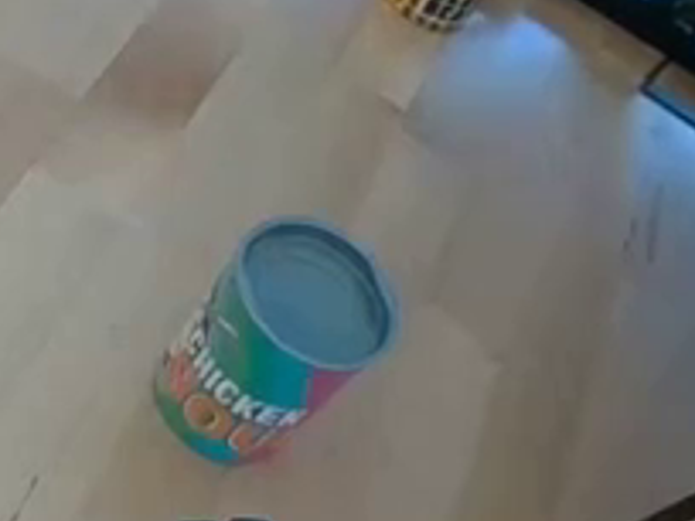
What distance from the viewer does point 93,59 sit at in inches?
21.12

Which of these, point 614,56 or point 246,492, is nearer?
point 246,492

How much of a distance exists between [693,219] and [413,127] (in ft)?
0.608

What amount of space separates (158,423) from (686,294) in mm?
339

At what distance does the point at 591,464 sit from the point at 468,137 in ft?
0.641

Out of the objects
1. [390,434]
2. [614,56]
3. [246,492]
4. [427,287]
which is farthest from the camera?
[614,56]

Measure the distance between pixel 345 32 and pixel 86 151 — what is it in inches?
7.81

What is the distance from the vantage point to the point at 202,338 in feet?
1.357

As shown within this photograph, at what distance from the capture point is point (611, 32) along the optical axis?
0.774 meters

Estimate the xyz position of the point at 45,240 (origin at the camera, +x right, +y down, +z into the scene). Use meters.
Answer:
(-0.129, -0.009, 0.462)

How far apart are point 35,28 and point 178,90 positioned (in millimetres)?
76

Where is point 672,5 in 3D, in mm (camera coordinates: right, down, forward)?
(197, -158, 770)

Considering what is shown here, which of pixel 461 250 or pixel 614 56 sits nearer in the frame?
pixel 461 250

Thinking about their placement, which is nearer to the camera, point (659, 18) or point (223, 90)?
point (223, 90)

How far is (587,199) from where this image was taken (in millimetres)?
664

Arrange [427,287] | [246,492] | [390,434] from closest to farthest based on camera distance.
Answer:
1. [246,492]
2. [390,434]
3. [427,287]

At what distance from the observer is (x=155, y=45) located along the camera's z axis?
0.562m

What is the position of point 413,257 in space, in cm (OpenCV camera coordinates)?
(3.0, -0.1, 56.8)

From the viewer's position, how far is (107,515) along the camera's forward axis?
404mm

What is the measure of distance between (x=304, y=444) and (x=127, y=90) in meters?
0.195

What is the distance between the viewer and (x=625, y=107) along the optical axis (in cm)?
73.4

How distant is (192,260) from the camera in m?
0.496

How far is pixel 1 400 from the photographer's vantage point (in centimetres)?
40.9
